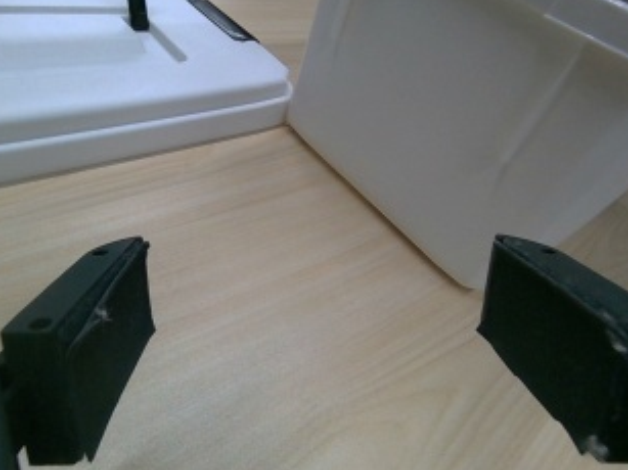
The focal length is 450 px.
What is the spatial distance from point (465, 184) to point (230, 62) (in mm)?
174

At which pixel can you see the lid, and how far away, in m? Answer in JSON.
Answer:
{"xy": [48, 80], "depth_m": 0.224}

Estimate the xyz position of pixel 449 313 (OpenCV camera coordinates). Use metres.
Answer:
(0.069, 0.041, 0.238)

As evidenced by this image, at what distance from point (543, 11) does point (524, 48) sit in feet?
0.046

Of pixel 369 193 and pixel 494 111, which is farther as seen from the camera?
pixel 369 193

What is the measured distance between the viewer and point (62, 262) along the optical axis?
0.618 ft

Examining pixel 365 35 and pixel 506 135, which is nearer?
pixel 506 135

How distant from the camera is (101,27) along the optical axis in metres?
0.285

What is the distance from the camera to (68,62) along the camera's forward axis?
0.246 meters

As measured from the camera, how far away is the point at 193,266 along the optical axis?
207 millimetres

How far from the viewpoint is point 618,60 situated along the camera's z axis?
165 millimetres

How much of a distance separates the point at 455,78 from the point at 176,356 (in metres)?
0.174

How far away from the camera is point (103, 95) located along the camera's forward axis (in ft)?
0.753

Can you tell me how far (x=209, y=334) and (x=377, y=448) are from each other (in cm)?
8.1

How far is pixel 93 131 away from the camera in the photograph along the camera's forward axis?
226 millimetres

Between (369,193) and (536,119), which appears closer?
(536,119)

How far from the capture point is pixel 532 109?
191mm

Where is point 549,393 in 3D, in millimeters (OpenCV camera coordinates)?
(43, 29, 85)
